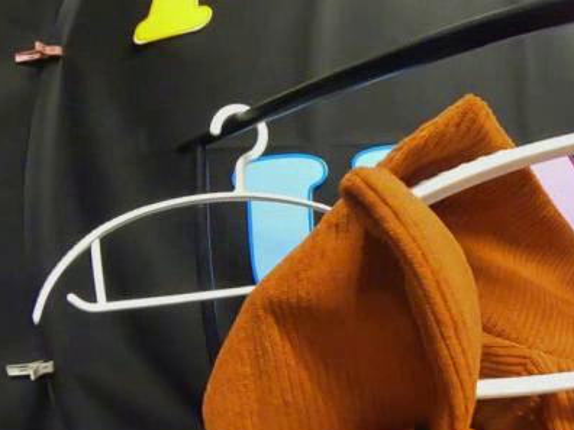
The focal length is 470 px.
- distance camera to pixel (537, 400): 155 millimetres.
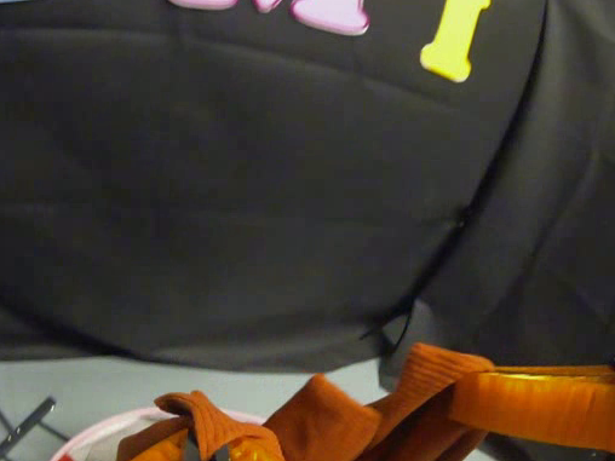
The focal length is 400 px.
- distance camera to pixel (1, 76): 373 millimetres.
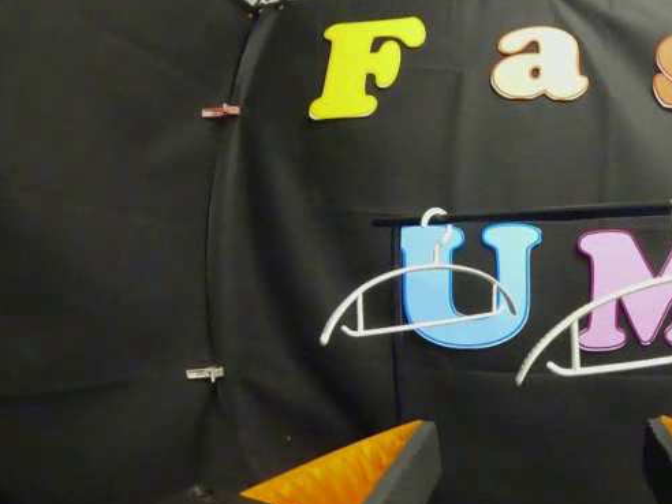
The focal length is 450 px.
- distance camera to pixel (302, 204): 1039 millimetres.
